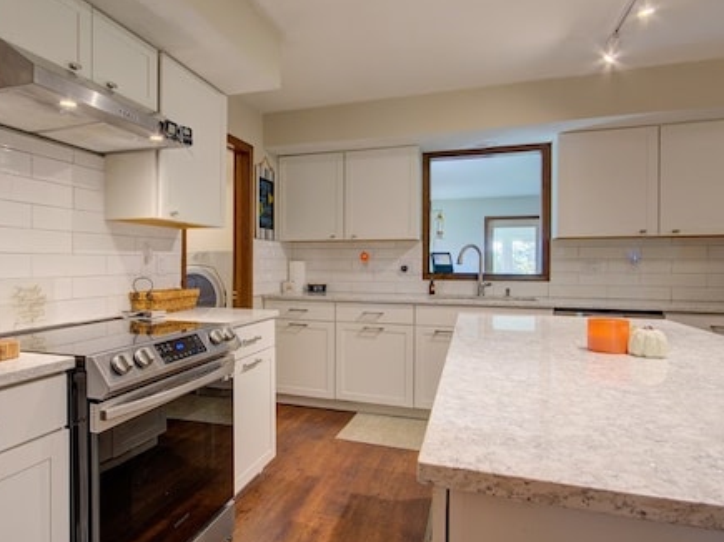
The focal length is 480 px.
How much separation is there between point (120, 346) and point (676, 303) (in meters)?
3.73

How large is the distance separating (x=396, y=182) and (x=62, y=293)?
2737mm

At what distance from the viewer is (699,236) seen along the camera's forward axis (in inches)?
148

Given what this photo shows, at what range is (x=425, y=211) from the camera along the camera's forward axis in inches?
168

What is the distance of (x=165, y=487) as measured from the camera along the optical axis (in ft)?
5.28

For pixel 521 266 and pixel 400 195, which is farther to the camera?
pixel 521 266

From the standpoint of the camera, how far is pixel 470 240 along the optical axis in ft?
24.6

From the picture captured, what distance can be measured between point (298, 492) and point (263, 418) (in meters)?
0.41

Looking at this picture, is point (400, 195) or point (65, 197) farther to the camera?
point (400, 195)

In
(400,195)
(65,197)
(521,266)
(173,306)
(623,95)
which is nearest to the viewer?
(65,197)

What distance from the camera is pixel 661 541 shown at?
689 mm

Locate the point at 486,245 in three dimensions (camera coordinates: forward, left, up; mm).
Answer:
(7177, -1738, 376)

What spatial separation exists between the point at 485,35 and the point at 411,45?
1.34 ft

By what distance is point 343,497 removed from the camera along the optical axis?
2.46 metres

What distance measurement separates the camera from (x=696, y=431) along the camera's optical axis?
0.93m

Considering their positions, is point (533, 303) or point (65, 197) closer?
point (65, 197)

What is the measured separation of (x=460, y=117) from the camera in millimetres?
3620

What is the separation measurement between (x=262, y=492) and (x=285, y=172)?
2.70 m

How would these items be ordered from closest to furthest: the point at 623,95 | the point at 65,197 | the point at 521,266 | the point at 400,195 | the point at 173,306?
1. the point at 65,197
2. the point at 173,306
3. the point at 623,95
4. the point at 400,195
5. the point at 521,266

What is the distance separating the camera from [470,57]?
10.1ft

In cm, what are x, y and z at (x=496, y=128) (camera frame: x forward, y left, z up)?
(360, -95, 103)

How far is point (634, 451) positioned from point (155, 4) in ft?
6.58

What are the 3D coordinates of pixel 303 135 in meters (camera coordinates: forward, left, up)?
(3.88, 0.50, 1.11)
